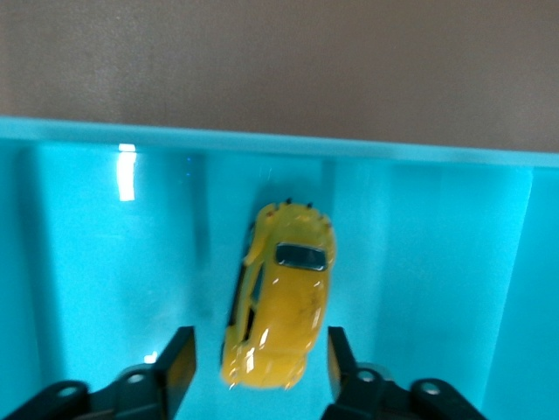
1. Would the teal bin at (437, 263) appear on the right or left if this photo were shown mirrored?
left
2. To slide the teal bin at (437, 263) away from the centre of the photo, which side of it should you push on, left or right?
left
